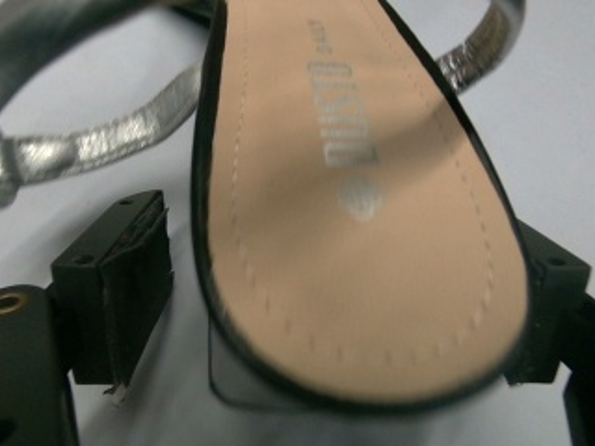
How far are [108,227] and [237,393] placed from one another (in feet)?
0.165

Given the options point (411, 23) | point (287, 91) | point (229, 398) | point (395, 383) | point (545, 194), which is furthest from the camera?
point (411, 23)

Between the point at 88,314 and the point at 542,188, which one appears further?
the point at 542,188

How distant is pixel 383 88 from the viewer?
0.078 meters

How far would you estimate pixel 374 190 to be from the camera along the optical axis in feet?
0.214

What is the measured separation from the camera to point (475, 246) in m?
0.064

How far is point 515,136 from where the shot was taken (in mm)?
148

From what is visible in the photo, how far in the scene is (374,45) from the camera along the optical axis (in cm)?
8.5

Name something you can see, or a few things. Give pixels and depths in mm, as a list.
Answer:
- sandal [356, 203]: 63 mm

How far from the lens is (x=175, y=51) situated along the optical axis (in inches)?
5.39

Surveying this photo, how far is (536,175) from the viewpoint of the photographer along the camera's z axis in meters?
0.142

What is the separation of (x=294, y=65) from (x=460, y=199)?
0.128ft

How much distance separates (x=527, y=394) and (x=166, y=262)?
100 millimetres

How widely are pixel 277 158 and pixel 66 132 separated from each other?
0.283 feet

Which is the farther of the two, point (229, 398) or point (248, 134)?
point (229, 398)

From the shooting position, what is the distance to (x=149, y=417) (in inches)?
3.59

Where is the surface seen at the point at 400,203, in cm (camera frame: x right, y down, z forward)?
(1.6, -0.3, 6.5)

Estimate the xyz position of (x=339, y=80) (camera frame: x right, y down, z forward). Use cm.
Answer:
(0.8, -2.7, 7.7)
